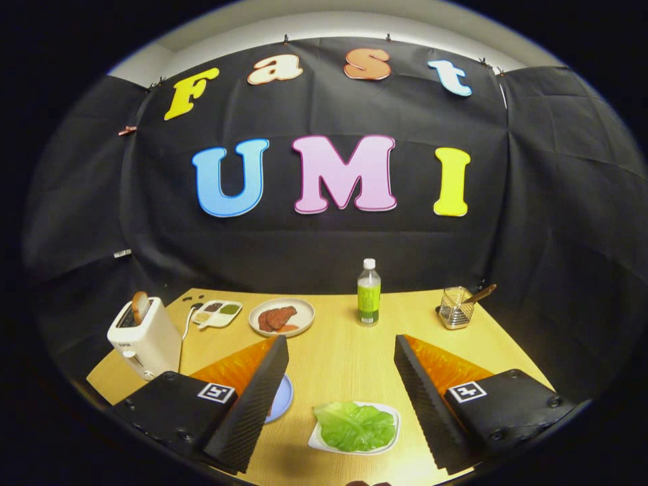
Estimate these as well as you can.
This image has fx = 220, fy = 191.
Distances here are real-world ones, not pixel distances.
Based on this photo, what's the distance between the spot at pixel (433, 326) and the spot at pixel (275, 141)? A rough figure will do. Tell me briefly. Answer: Around 0.87 m, point to point.
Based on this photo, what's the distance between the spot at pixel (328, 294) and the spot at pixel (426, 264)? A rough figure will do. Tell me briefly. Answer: Around 0.40 m, point to point.
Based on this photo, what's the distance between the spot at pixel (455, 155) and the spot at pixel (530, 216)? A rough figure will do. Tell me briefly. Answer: Around 0.43 m, point to point.
